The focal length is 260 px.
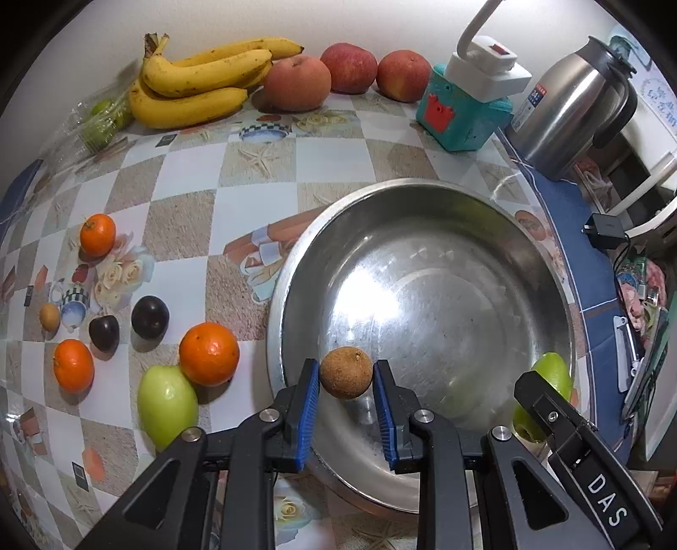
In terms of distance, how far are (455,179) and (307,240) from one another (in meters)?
0.180

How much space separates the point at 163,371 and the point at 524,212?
355 mm

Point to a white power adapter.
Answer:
(491, 72)

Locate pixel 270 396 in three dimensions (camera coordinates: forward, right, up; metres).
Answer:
(0.146, -0.044, -0.060)

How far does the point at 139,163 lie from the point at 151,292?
0.158 meters

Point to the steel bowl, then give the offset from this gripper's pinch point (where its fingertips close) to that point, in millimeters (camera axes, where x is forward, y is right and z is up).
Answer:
[422,202], offset (49, 60, 106)

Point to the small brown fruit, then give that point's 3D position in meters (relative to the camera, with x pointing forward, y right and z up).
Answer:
[346, 372], at (0.116, 0.002, -0.034)

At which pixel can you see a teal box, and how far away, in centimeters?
[458, 114], 19.4 centimeters

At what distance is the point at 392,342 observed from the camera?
6.56 inches

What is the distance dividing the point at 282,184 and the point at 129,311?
6.17 inches

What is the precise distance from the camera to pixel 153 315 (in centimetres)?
13.0

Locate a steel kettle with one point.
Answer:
[566, 114]

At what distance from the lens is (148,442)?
120mm

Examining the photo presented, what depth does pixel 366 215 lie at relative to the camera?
0.548ft

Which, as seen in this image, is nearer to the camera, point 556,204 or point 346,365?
point 346,365

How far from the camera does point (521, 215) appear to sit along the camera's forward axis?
22.9cm

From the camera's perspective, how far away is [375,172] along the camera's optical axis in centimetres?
20.9

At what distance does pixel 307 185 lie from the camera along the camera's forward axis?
7.64 inches

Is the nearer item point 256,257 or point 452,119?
point 256,257

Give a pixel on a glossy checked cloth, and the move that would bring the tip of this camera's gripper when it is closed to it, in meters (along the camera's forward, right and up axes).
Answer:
(254, 169), offset (0.062, -0.075, 0.144)

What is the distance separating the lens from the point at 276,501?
123 mm

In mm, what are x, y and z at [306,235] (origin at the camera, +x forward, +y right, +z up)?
(145, -21, 36)

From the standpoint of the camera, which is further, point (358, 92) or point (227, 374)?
point (358, 92)
